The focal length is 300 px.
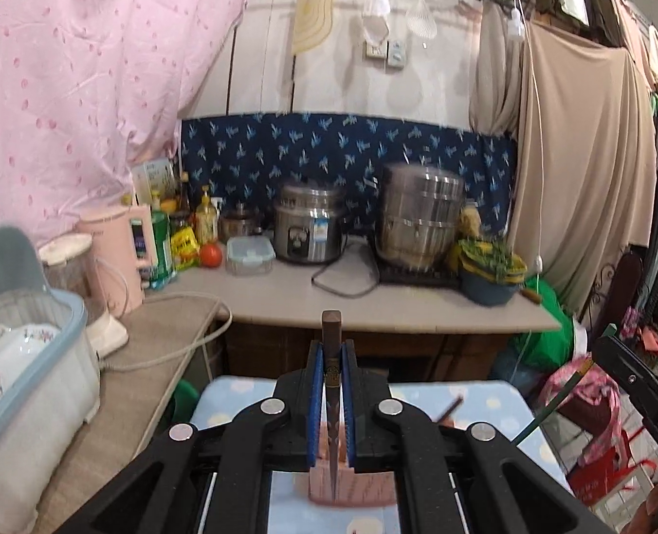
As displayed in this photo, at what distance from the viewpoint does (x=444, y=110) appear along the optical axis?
1.143 m

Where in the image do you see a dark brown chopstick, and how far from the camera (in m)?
(331,339), 0.108 m

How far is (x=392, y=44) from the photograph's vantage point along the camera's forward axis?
99.3 cm

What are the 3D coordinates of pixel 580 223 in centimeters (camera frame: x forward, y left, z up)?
(100.1, -115.3, 20.2)

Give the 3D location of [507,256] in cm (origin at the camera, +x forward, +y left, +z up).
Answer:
(78.9, -53.9, 3.3)

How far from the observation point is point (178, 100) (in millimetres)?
898

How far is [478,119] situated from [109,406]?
157.3cm

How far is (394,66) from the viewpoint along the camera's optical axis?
1.064 m

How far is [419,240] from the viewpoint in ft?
2.880

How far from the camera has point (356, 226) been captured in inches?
50.58

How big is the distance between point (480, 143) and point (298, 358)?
1109 mm

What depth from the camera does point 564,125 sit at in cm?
85.9

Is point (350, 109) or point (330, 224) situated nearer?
point (330, 224)

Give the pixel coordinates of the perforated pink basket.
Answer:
[356, 488]

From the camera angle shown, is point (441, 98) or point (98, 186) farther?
point (441, 98)

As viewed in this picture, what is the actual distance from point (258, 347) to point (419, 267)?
569mm

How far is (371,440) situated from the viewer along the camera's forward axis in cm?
7.0

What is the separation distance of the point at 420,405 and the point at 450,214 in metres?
0.583
